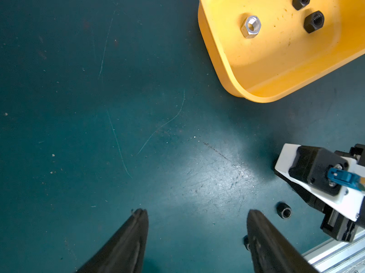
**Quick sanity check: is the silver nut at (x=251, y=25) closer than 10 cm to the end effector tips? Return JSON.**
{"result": false}

